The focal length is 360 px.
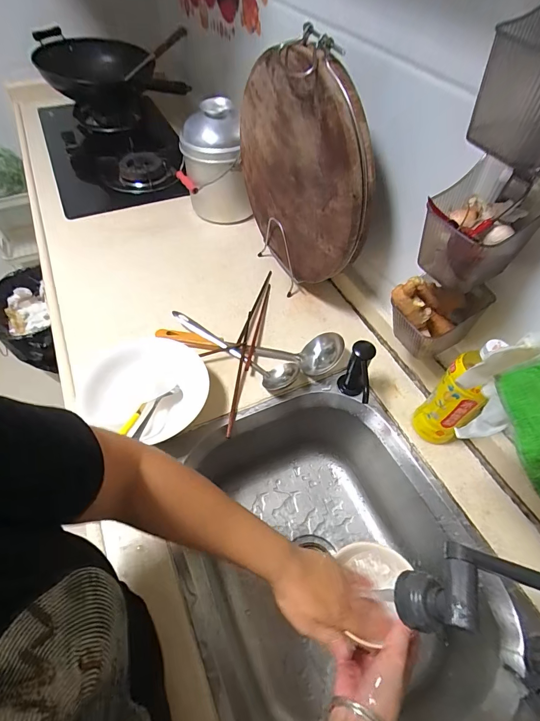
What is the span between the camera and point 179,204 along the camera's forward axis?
39.52 inches

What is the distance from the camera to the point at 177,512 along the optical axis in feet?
1.194

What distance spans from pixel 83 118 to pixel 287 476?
1.458m

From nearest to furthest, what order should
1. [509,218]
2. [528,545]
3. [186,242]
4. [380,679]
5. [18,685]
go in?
[18,685]
[380,679]
[509,218]
[528,545]
[186,242]

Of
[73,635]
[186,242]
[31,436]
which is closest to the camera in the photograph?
[73,635]

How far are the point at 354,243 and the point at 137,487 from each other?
1.542ft

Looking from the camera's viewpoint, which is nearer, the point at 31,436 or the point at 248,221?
the point at 31,436

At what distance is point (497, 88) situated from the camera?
1.112 ft

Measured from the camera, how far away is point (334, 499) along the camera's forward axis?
0.727 metres

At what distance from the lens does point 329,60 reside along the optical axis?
0.515m

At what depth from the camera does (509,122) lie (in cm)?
36.2

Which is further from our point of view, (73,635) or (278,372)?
(278,372)

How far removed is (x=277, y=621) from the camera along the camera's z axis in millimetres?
613

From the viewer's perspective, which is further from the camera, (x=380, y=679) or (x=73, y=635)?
(x=380, y=679)

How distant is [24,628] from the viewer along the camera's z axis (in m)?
0.182

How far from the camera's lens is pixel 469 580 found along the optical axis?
32.3cm

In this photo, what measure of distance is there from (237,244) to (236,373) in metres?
0.417

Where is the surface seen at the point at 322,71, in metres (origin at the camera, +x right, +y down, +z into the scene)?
(0.074, -0.404, 0.505)

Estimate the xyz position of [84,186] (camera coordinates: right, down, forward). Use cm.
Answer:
(-63.1, -59.1, 122.7)

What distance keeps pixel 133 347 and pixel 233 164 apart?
490mm

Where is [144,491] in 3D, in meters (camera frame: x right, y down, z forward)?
(-0.122, 0.128, 0.351)

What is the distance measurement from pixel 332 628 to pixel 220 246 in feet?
2.616

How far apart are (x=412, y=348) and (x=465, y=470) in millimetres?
213
